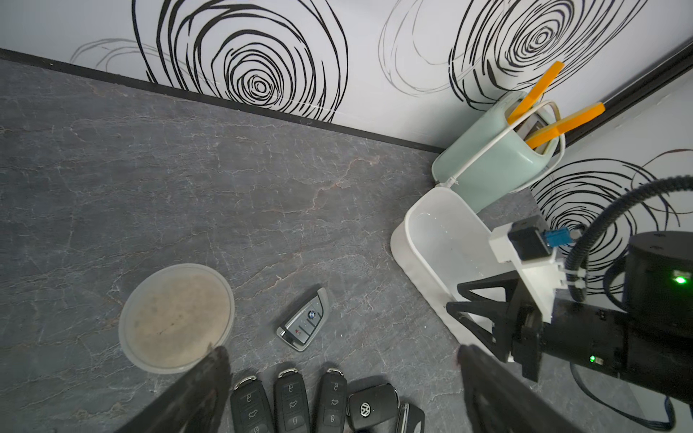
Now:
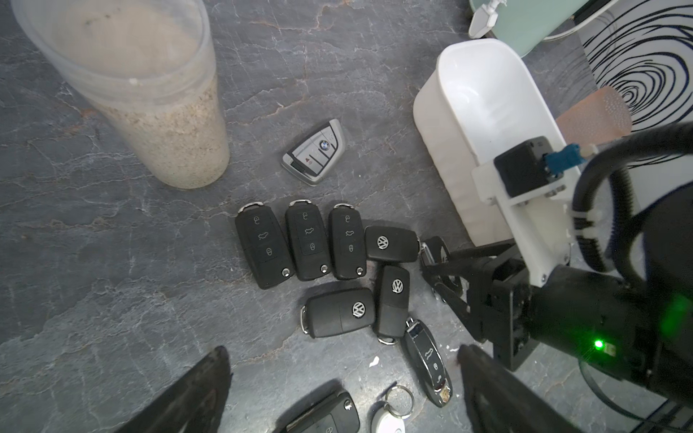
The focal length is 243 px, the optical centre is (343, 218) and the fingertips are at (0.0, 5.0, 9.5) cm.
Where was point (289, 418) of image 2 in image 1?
out of view
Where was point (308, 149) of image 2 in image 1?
[298, 320]
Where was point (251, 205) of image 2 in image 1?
[245, 381]
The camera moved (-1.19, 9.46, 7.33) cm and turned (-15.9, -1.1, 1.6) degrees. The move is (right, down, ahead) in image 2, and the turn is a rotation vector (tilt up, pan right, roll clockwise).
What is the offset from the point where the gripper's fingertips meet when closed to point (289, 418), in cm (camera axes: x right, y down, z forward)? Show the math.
In image 1: out of view, so can't triangulate
Depth by eye ≈ 19.6 cm
Right of the camera ≈ -4.4 cm
Down from the camera ≈ 15.1 cm
Offset = (right, down, depth) − fingertips = (-4.4, 15.1, 19.6) − (0.0, 5.0, 9.5) = (-4.4, 10.1, 10.1) cm
Between the fingers? no
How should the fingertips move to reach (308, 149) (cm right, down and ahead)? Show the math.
In image 1: (298, 320)
Lens distortion: small, but non-square pixels can throw off triangulation
Depth by eye ≈ 23.7 cm
Right of the camera ≈ -3.5 cm
Down from the camera ≈ -6.3 cm
Offset = (right, down, depth) − fingertips = (-3.5, -6.3, 23.7) − (0.0, 5.0, 9.5) = (-3.5, -11.3, 14.2) cm
Between the fingers? no
